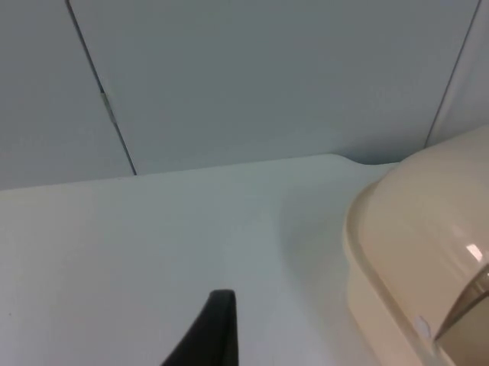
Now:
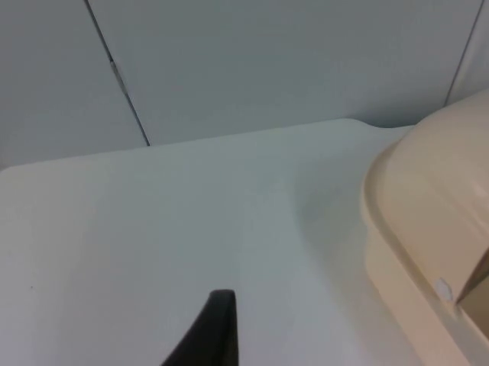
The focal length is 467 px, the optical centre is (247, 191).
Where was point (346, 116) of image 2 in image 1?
[330, 151]
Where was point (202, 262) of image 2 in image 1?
[185, 293]
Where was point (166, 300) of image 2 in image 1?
[146, 332]
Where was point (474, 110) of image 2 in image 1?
[451, 153]
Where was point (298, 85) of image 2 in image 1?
[284, 121]
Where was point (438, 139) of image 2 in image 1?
[417, 180]
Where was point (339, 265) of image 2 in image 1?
[321, 299]
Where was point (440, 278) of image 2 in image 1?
[419, 316]
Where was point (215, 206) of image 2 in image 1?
[199, 236]
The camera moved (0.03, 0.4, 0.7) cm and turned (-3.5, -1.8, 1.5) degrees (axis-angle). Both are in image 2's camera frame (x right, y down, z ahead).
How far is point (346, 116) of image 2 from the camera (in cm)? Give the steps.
Same point in image 1: (330, 151)
Lens distortion: small
Corrected for the turn = (330, 151) rotated by (3.5, 1.8, -1.5) degrees = (344, 119)
Disparity in y = 119 - 116 = 3 px, too small to triangulate
Estimated depth ≈ 61.9 cm
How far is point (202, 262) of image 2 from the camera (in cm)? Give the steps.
Same point in image 1: (185, 293)
Lens distortion: small
Corrected for the turn = (185, 293) rotated by (3.5, 1.8, -1.5) degrees = (203, 265)
Disparity in y = 265 - 262 = 3 px, too small to triangulate
Estimated depth ≈ 52.1 cm
